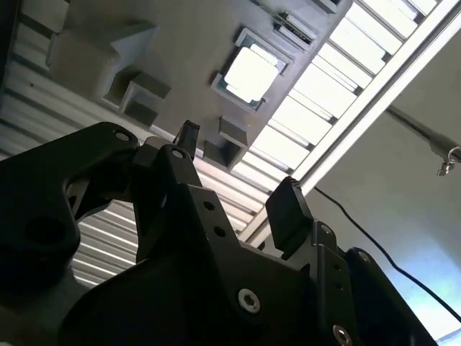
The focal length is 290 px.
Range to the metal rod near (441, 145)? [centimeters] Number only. 45.7
